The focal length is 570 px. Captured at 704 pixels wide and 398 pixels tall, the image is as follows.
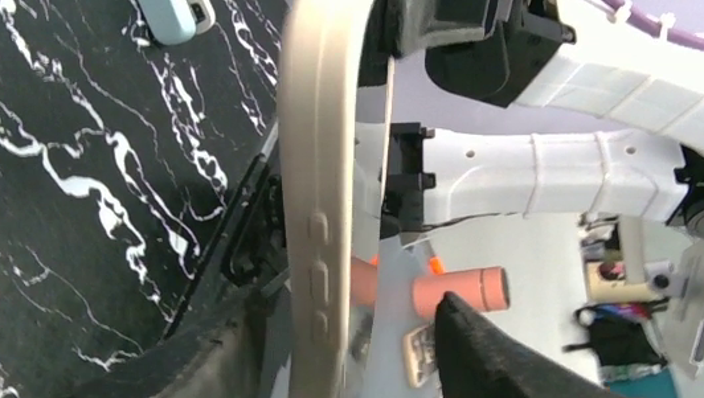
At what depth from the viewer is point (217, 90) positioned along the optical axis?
0.484 metres

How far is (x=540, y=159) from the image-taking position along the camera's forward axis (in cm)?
43.9

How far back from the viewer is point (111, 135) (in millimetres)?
365

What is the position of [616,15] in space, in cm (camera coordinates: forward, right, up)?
(34.0, 15.6, 10.8)

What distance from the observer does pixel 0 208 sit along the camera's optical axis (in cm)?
28.5

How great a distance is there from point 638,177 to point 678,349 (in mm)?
445

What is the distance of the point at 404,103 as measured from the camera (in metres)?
0.774

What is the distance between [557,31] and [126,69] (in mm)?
274

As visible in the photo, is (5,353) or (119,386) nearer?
(119,386)

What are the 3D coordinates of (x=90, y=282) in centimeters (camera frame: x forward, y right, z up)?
(32.5, -14.9, -4.8)

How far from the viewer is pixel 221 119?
480 millimetres

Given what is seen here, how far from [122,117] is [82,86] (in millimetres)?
33

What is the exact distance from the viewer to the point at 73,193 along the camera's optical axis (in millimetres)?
328

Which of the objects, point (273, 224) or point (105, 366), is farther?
point (273, 224)

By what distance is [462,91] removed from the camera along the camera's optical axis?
0.320m

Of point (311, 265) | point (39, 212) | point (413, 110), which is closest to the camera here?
point (311, 265)

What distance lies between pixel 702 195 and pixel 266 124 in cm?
36.9

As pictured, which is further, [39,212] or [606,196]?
[606,196]

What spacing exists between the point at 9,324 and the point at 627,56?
0.359m

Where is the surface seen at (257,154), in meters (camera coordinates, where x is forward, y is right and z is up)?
(0.524, -0.086, 0.040)

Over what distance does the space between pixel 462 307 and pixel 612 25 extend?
0.910 feet

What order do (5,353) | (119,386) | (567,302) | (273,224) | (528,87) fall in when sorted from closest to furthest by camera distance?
1. (119,386)
2. (5,353)
3. (528,87)
4. (273,224)
5. (567,302)

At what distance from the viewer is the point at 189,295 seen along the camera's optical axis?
0.401 meters
